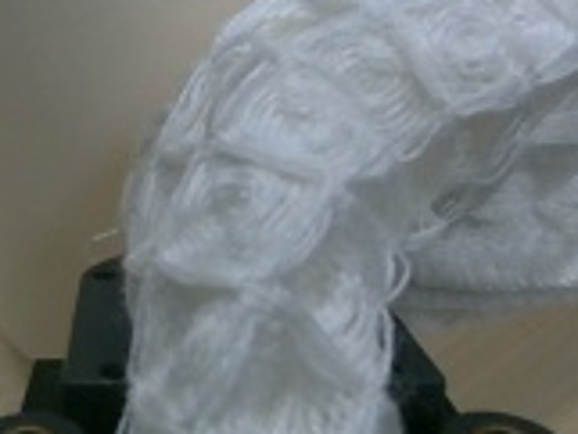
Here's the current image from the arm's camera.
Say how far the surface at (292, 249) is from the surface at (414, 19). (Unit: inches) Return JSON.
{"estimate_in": 1.1}
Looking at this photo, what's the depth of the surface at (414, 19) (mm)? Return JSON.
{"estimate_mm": 85}
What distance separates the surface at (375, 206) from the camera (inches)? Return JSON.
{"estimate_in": 3.2}
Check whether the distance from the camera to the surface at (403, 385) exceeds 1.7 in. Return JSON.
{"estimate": true}
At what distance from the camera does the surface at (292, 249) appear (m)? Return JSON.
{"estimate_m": 0.073}
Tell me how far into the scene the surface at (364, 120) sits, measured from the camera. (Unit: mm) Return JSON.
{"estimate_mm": 80}
